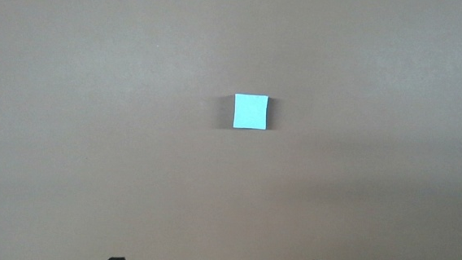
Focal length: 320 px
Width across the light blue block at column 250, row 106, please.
0.055 m
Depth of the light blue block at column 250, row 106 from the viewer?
0.561 m
